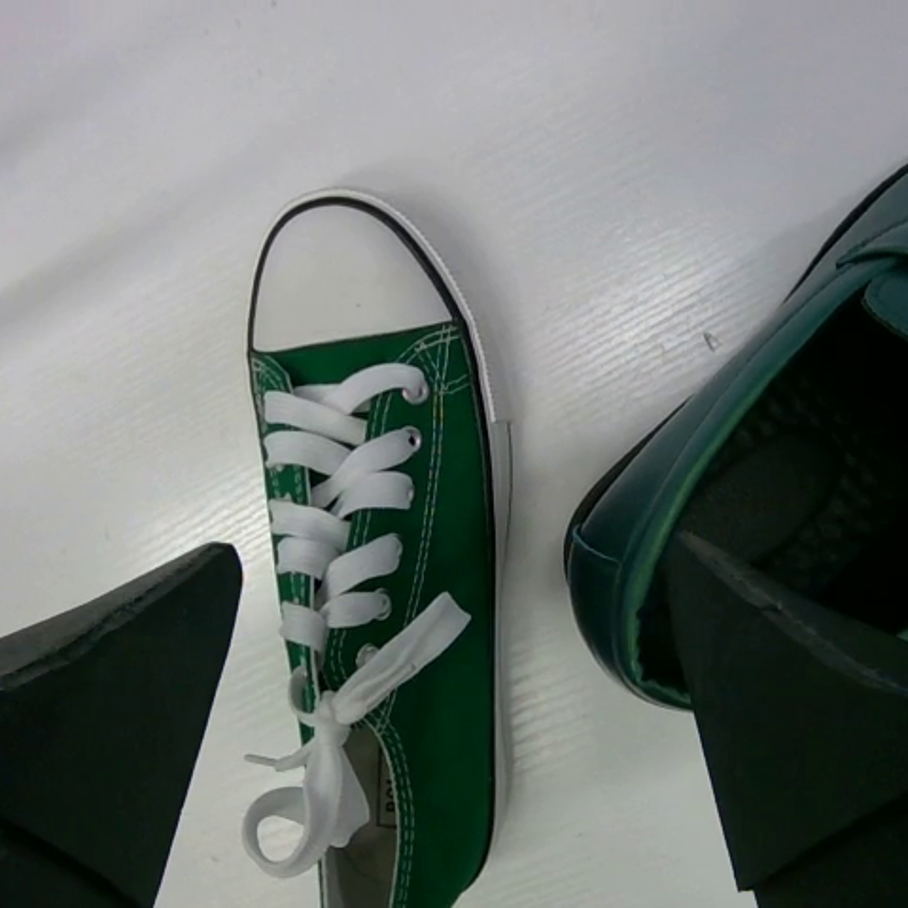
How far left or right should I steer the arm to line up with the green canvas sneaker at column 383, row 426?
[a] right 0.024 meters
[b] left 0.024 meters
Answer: [b] left 0.024 meters
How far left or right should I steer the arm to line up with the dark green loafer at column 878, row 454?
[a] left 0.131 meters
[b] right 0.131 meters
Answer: [b] right 0.131 meters
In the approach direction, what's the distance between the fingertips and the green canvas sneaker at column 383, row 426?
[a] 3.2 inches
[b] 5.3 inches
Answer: [a] 3.2 inches
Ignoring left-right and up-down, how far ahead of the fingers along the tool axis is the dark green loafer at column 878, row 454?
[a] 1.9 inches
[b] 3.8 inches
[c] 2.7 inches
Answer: [c] 2.7 inches
